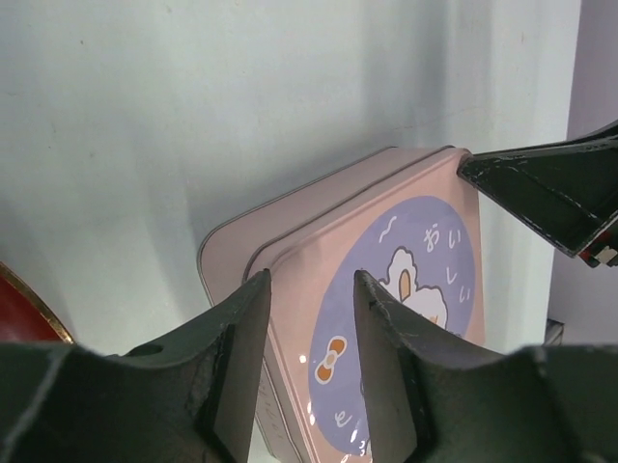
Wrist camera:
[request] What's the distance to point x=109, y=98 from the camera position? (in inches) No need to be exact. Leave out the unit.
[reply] 6
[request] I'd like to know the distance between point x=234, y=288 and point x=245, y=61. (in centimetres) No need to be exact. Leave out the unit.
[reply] 12
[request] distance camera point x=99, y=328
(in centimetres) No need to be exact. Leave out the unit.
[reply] 17
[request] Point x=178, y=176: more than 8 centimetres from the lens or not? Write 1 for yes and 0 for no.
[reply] 1
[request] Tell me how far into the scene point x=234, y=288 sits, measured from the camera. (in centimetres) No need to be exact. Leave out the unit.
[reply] 17
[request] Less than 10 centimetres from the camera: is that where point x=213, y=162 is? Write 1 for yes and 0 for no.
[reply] 0
